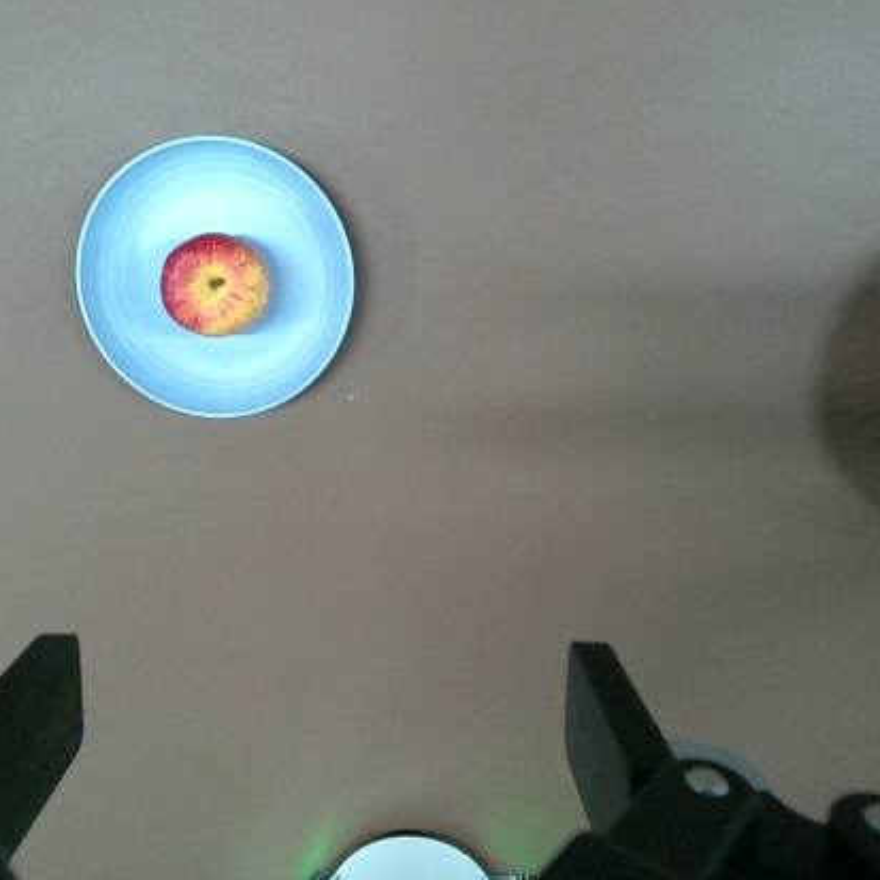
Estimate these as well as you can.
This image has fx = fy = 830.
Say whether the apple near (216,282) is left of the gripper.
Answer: Yes
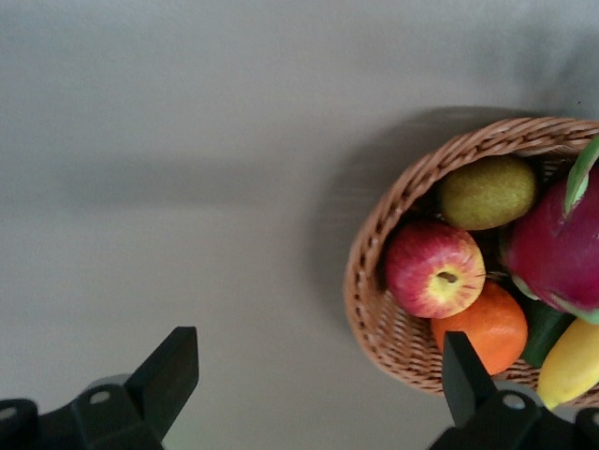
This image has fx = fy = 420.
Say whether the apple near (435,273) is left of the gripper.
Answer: No
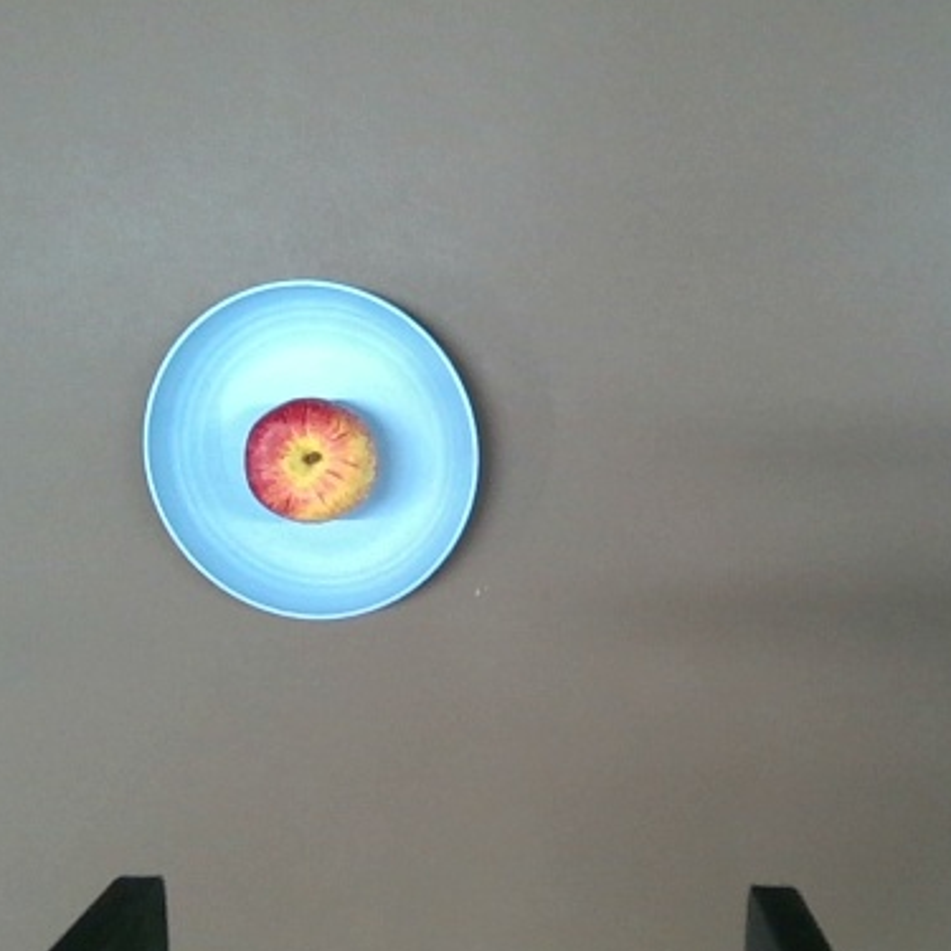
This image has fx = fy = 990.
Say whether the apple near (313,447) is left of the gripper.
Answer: Yes
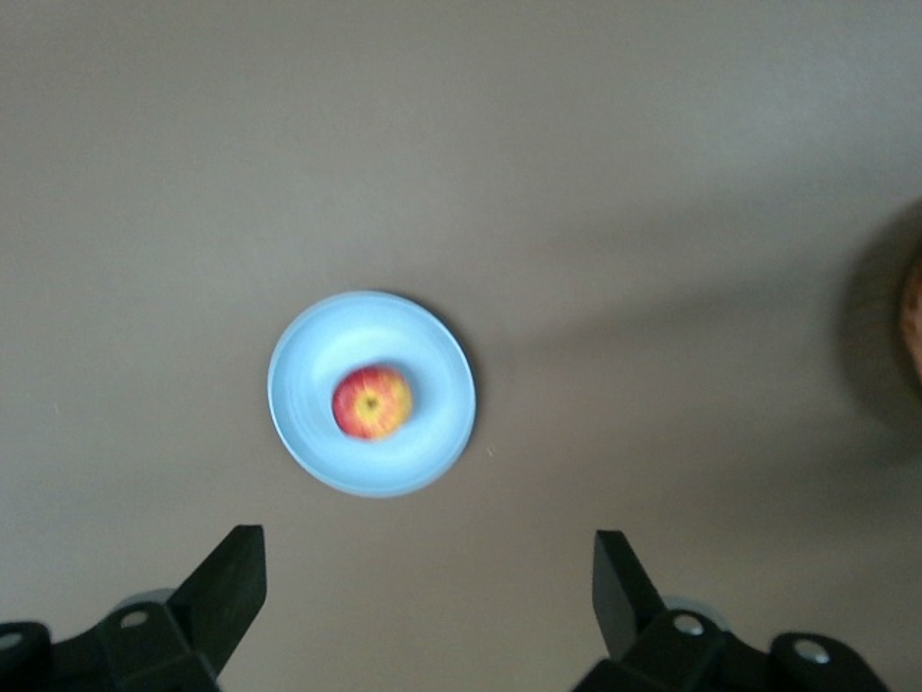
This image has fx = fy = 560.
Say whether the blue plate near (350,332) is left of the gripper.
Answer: Yes
